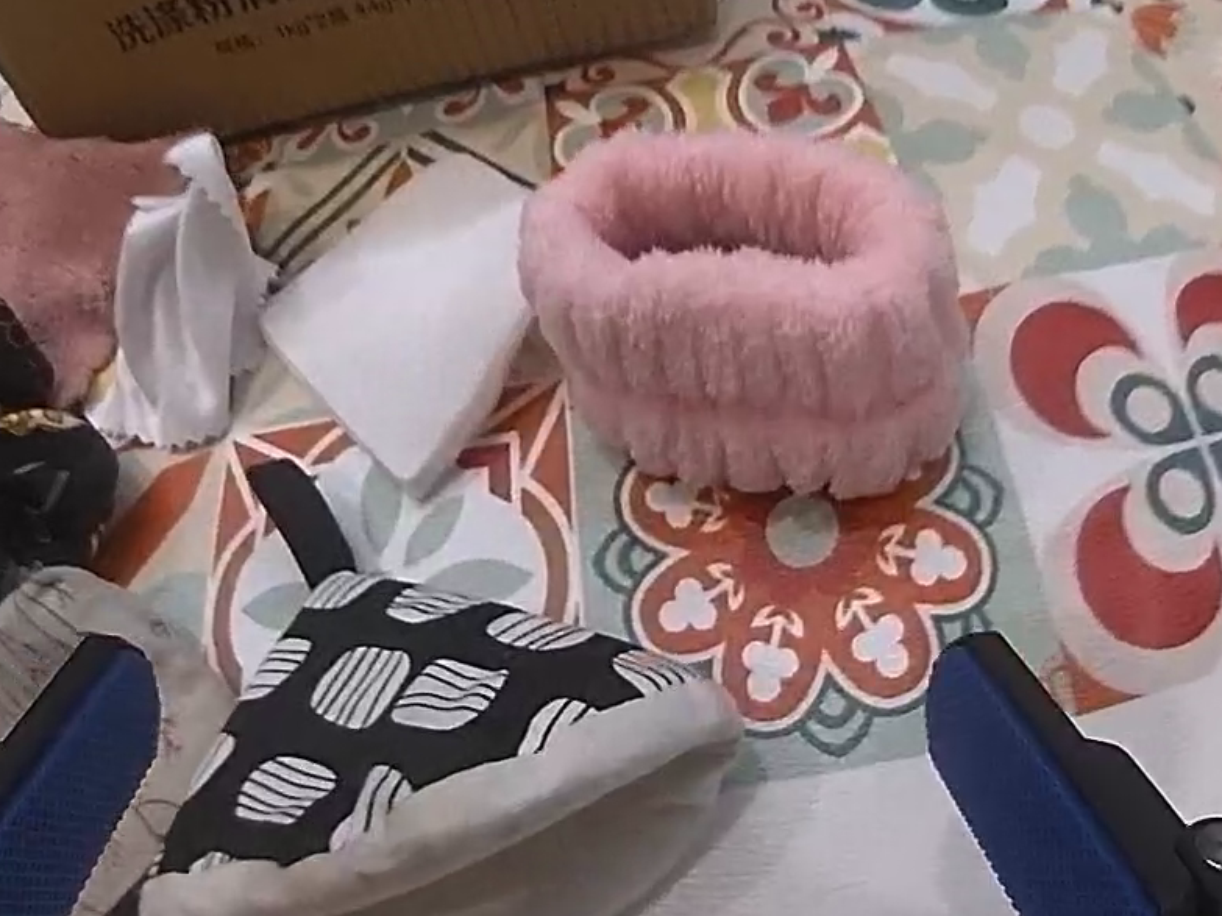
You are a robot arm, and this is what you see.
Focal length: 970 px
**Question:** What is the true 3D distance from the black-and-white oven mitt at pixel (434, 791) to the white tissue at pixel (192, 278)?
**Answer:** 155 mm

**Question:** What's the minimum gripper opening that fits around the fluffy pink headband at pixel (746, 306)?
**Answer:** 80 mm

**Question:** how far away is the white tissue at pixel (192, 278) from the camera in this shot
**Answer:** 234 mm

